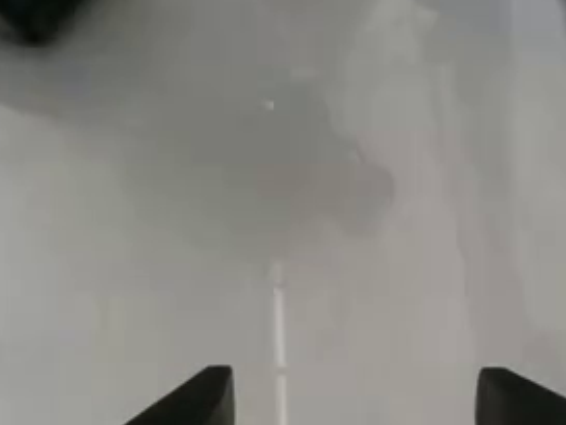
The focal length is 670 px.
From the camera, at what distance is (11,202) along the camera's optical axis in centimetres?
36.7

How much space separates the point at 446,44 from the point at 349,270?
13.2cm

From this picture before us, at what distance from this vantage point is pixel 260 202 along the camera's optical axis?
0.33m

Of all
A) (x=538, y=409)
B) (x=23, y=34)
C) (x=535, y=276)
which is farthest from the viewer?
(x=23, y=34)

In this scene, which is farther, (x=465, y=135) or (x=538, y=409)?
(x=465, y=135)

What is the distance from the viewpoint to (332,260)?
0.980 ft

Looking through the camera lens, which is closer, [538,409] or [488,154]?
[538,409]

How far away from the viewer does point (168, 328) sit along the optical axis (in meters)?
0.30

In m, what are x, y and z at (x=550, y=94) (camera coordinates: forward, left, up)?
(0.316, -0.124, 0.054)

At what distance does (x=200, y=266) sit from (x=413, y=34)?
163mm

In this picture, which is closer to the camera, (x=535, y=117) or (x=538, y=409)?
(x=538, y=409)

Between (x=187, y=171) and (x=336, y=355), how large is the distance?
0.422ft

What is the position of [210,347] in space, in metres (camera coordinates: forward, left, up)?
(0.290, 0.032, -0.059)

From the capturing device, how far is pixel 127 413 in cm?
28.2

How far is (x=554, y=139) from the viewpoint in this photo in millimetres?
303

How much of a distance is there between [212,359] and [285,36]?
0.19m

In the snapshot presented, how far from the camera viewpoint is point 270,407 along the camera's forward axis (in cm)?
26.9

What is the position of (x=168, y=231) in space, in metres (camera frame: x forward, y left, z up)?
(0.329, 0.056, -0.010)

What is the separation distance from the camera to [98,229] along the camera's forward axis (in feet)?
1.12

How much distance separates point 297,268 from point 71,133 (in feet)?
0.54

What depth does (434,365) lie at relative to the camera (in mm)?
261

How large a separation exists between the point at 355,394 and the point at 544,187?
0.12 m

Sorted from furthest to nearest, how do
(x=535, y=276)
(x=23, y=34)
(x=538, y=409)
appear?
(x=23, y=34), (x=535, y=276), (x=538, y=409)
